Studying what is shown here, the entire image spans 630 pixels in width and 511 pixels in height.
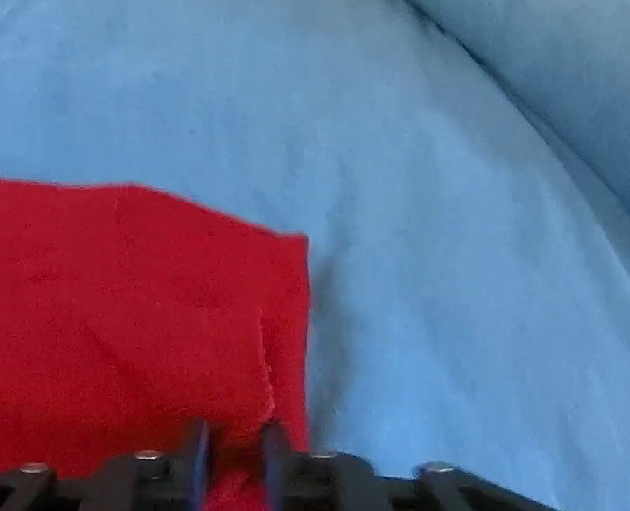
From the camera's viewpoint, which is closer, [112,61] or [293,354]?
[293,354]

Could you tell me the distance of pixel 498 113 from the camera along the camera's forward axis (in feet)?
1.385

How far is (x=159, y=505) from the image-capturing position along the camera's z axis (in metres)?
0.082

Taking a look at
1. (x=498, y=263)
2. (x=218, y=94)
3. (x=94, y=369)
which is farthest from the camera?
(x=218, y=94)

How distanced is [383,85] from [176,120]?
0.638ft

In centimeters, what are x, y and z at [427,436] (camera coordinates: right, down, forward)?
(4.3, 6.5, 18.0)

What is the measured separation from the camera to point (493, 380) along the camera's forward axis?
0.682 ft

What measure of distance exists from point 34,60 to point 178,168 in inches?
9.17

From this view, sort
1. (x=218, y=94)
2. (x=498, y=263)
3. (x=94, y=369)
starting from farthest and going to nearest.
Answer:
(x=218, y=94), (x=498, y=263), (x=94, y=369)

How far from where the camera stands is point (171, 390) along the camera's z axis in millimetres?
146

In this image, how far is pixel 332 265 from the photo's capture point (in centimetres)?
24.3

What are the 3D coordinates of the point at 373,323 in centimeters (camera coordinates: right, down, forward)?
(2.5, 2.8, 21.9)

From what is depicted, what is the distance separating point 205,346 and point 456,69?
43.3 centimetres

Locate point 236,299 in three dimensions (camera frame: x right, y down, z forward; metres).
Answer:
(-0.027, 0.015, 0.177)

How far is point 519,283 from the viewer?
10.30 inches

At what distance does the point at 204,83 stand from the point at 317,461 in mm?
347

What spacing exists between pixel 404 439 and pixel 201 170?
18.2 cm

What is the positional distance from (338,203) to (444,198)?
0.071 m

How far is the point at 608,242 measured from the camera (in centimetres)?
31.0

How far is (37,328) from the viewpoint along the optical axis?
15.6cm

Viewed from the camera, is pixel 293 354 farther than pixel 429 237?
No

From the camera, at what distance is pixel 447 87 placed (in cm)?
45.8

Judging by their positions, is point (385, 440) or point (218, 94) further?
point (218, 94)
